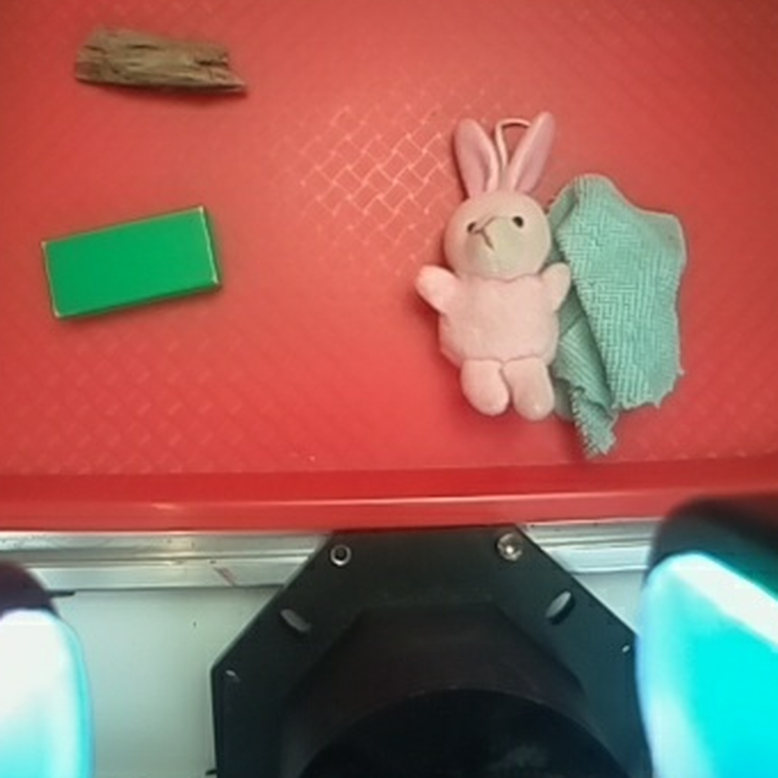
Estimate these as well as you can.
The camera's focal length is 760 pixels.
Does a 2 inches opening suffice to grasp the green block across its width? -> Yes.
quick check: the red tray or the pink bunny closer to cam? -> The pink bunny.
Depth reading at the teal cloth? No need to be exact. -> ~10 inches.
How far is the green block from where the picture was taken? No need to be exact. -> ~11 inches.
